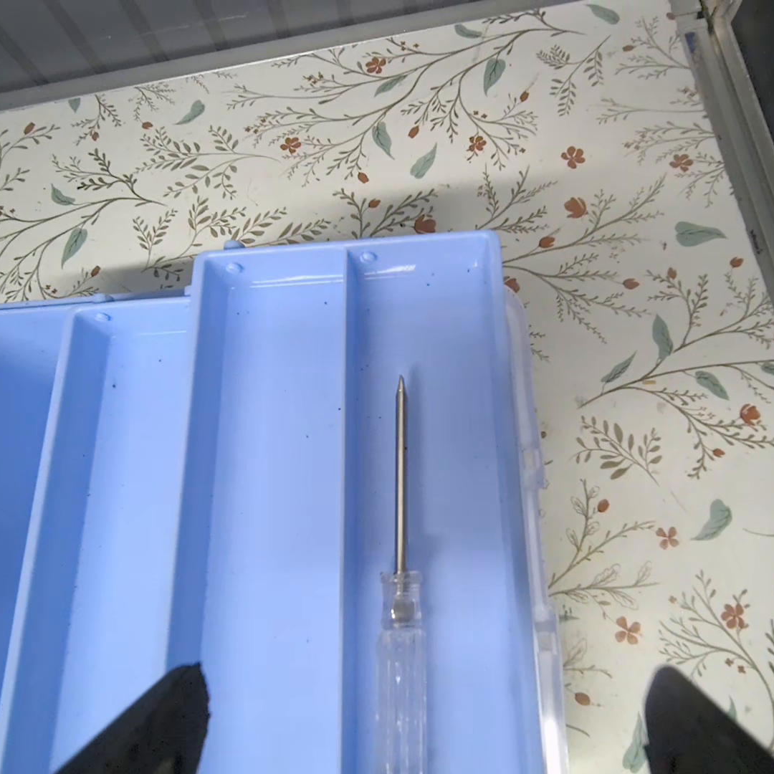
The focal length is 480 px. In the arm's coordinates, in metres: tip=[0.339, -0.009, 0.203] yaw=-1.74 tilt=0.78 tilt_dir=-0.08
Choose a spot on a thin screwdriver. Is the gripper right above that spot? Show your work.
Thin screwdriver: pixel (400, 718)
Where the gripper would land: (437, 648)
Offset right in the picture ≈ -0.013 m
Offset up in the picture ≈ -0.019 m
Picture right, in the arm's axes = (cos(yaw), sin(yaw)) = (cos(-1.74), sin(-1.74)) = (-0.168, -0.986)
Picture up, in the arm's axes = (-sin(yaw), cos(yaw)) = (0.986, -0.168)
Move = offset right × picture right + offset up × picture up = -0.013 × (-0.168, -0.986) + (-0.019) × (0.986, -0.168) = (-0.017, 0.016) m
New position = tip + move = (0.339, -0.009) + (-0.017, 0.016) = (0.322, 0.007) m
Distance to move = √((-0.017)² + 0.016²) = 0.023 m
Lined up (within 0.02 m)? 0.023 ≥ 0.02, so no
